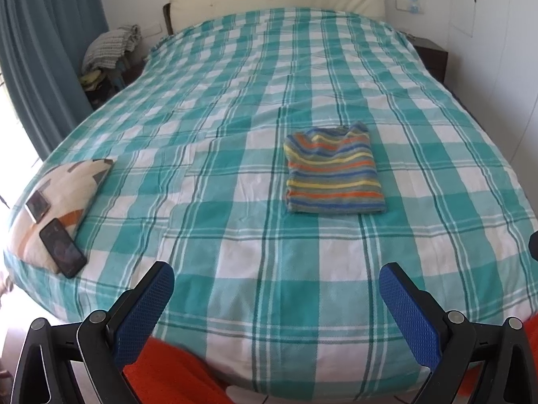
the small striped garment near column 332, row 172 z-depth (mm)	498
estimated width of the small striped garment near column 332, row 172 (mm)	186
